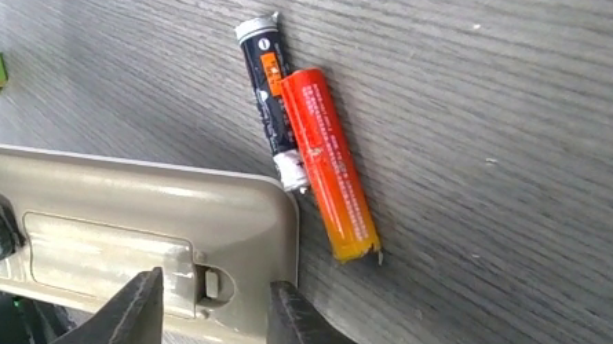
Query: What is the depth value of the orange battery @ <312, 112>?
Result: 13.1 cm
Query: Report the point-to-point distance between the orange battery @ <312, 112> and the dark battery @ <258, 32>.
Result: 2.6 cm
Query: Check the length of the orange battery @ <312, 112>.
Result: 4.3 cm
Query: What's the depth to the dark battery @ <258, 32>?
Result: 14.0 cm
